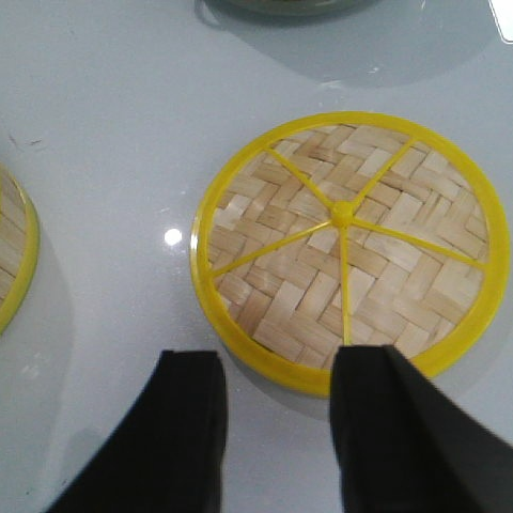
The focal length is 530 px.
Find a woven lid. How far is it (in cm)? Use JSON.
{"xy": [350, 229], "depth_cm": 34.6}
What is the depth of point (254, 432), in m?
0.333
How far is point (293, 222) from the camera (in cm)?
35.7
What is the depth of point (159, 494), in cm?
6.8
